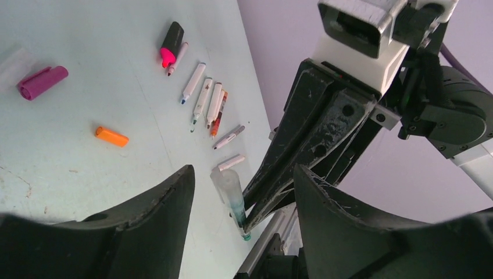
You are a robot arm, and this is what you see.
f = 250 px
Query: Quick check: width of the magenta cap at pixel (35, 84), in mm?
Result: I'd put it at 16 millimetres.
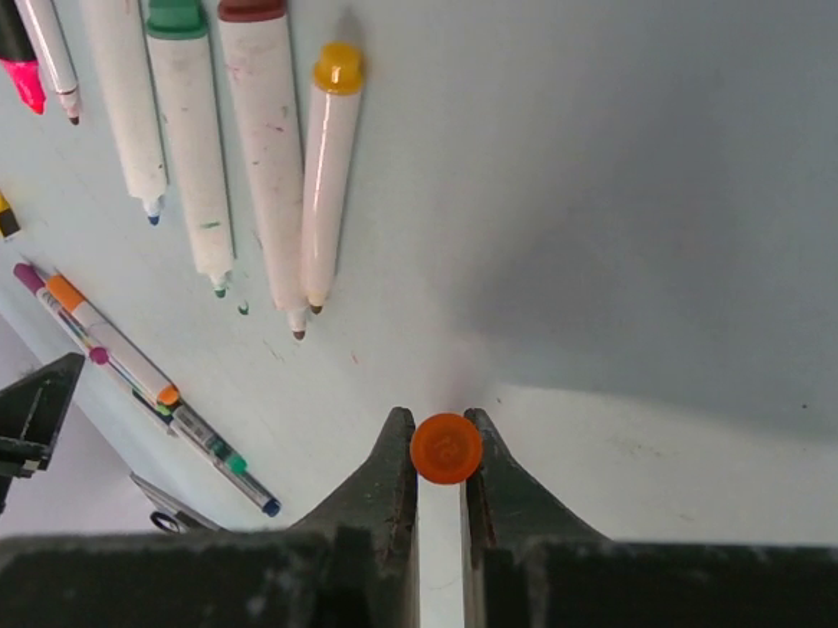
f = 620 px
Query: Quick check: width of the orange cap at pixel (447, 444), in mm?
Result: I'd put it at 13 millimetres.
